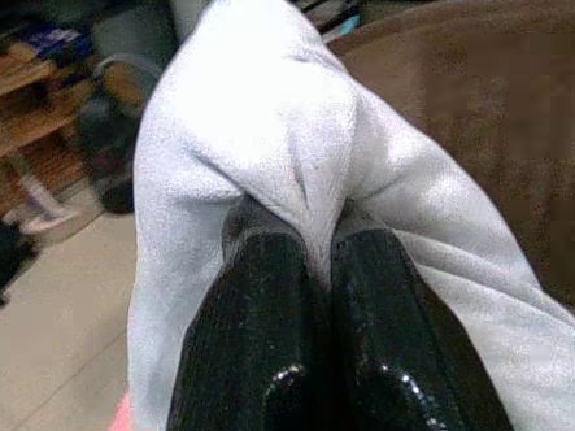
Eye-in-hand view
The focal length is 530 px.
camera depth of the spot at (x=474, y=236)	124 millimetres
the spot at (x=375, y=140)/the spot at (x=528, y=374) farther from lens	The spot at (x=375, y=140)
larger camera distance the spot at (x=229, y=142) or the spot at (x=443, y=66)	The spot at (x=443, y=66)
the spot at (x=168, y=192) z distance from camera	101 millimetres
camera range to the spot at (x=528, y=295)	113 millimetres
